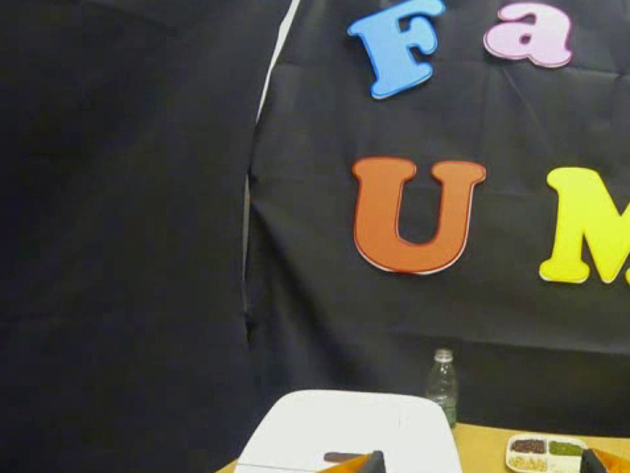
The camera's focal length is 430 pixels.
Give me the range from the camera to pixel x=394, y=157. 97.1 centimetres
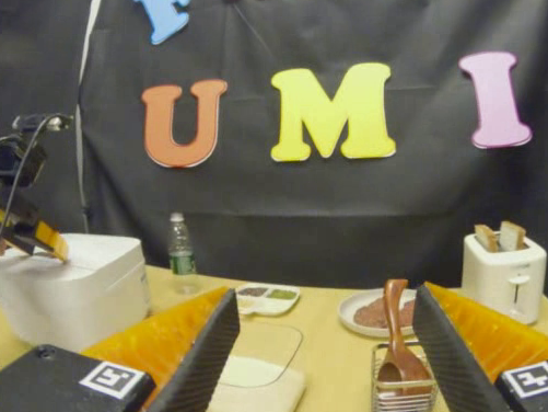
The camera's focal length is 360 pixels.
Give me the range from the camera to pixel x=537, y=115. 72.6 centimetres
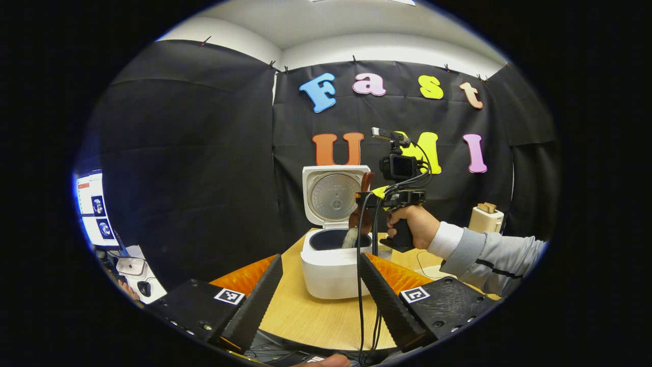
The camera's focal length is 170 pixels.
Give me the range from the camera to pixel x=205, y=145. 60.6 centimetres
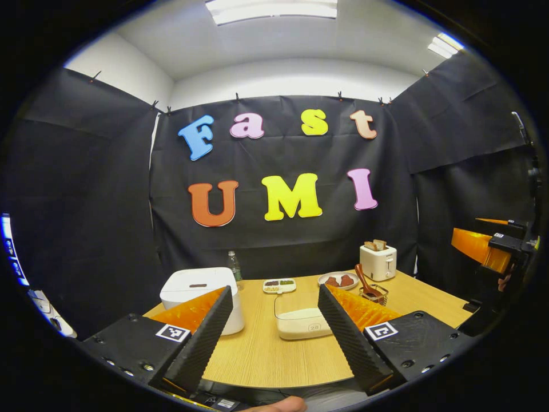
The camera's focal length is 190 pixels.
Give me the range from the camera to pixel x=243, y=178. 104.5 centimetres
